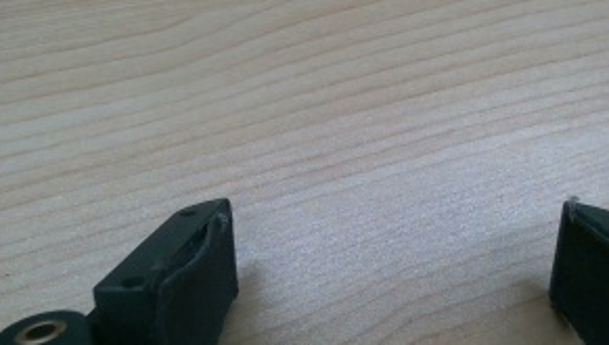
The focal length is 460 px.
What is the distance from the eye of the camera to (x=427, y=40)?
0.15m

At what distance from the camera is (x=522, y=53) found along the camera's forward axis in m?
0.14

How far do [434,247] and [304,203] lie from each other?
0.04 meters

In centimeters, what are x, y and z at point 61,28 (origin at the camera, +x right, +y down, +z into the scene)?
(-7.9, -4.7, 16.2)

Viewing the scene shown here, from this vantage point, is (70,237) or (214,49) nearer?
(70,237)

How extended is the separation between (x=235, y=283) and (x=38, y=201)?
0.06 metres

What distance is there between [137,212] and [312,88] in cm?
6.2

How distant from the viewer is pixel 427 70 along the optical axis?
14.3cm

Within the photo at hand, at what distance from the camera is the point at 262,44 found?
15.2 centimetres

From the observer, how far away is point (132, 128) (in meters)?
0.14

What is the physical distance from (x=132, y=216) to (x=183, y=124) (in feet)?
0.10

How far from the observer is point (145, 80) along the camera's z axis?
148 mm

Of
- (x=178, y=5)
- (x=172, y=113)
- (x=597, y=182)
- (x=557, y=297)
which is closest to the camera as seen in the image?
(x=557, y=297)

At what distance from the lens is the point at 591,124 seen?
5.08 inches

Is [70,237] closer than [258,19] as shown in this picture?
Yes

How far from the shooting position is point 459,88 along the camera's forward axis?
0.454 ft

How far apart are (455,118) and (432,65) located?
0.02 meters

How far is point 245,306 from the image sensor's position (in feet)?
0.36

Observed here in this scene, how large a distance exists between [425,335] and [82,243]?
0.295ft

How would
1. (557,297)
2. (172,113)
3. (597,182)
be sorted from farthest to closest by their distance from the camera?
(172,113) → (597,182) → (557,297)

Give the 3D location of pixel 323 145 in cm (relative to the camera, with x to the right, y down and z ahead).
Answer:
(0.6, -0.8, 13.2)

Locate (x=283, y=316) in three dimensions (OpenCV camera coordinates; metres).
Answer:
(-0.005, 0.035, 0.109)

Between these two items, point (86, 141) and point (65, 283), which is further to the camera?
point (86, 141)
